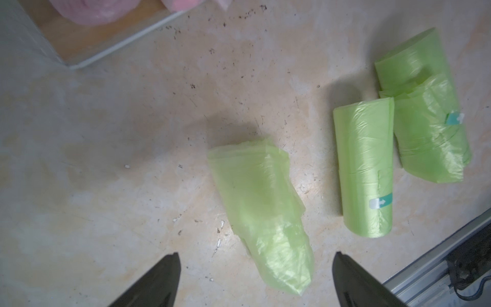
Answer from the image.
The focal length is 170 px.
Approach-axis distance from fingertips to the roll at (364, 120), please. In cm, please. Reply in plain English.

That'd be 9.0 cm.

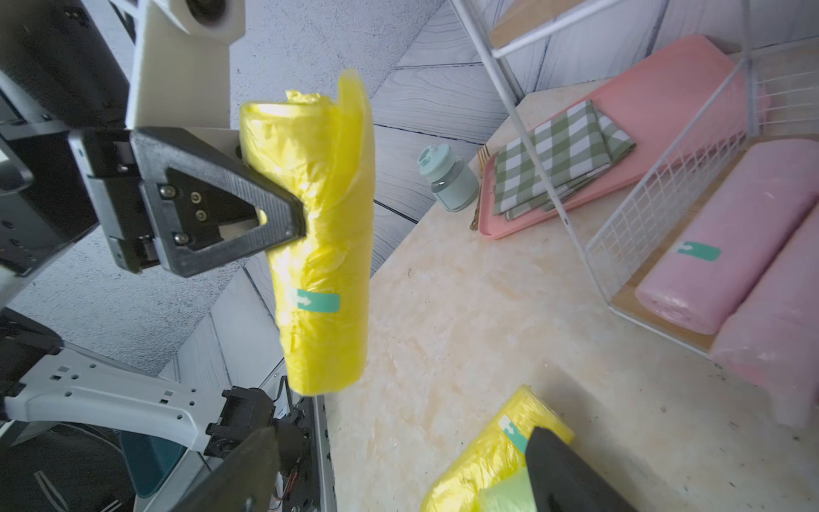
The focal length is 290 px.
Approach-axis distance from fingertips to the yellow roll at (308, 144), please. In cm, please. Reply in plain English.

That'd be 4.9 cm.

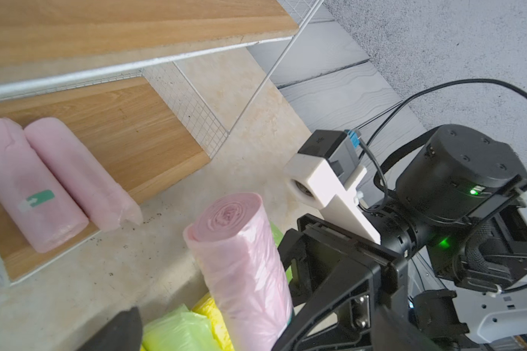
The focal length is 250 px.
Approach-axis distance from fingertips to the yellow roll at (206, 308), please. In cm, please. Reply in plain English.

That'd be 13.4 cm.

